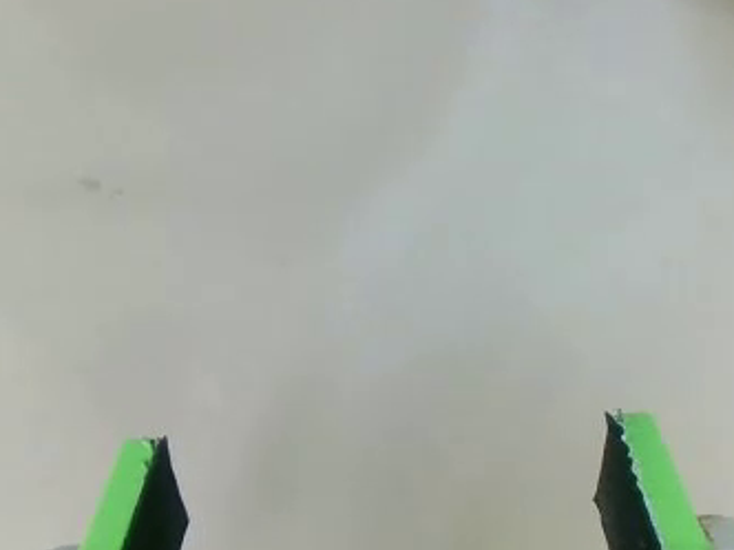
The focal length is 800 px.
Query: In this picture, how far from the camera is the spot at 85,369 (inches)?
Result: 13.6in
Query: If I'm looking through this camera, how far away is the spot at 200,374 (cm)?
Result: 33.9cm
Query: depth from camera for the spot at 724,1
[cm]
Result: 30.6cm
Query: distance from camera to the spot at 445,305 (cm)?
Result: 32.5cm
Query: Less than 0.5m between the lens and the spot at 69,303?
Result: yes
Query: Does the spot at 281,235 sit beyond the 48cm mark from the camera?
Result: no
